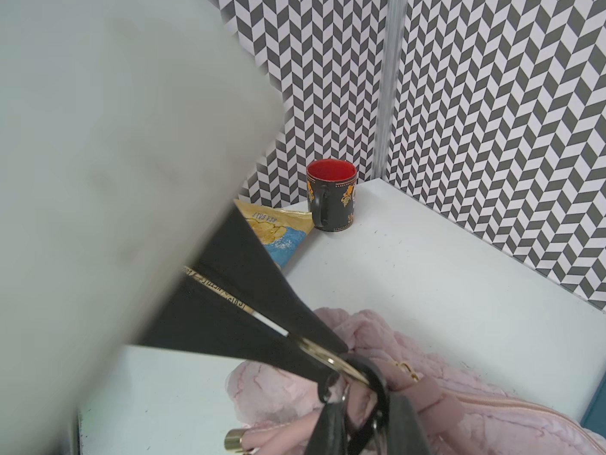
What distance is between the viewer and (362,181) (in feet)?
2.631

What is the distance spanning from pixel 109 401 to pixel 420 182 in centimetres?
67.3

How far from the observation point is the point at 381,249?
0.559 metres

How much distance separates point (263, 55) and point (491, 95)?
41.6cm

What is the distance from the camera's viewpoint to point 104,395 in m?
0.355

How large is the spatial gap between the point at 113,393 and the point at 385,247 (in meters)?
0.465

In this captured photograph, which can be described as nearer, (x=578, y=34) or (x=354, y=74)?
(x=578, y=34)

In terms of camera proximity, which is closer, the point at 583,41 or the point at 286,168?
the point at 583,41

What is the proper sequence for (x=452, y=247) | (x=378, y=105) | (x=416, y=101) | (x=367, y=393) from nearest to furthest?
(x=367, y=393)
(x=452, y=247)
(x=416, y=101)
(x=378, y=105)

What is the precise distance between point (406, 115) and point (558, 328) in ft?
1.634

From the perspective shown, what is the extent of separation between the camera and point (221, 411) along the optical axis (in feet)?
1.089

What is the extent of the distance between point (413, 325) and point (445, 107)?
1.393 ft

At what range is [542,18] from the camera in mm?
405

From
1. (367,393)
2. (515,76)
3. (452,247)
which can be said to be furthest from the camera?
(452,247)

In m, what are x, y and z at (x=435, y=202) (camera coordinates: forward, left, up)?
(0.658, -0.320, 0.055)

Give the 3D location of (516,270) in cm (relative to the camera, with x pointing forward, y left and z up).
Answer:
(51.2, -41.6, -7.7)

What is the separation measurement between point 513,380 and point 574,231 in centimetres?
26.7

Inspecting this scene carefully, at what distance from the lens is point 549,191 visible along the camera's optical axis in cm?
44.9

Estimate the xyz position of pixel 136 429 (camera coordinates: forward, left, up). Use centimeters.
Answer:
(32.4, 17.8, -20.4)

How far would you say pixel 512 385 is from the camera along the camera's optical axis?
0.341 meters

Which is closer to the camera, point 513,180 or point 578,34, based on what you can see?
point 578,34

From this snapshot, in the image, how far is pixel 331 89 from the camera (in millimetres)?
642

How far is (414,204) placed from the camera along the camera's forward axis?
2.315 feet
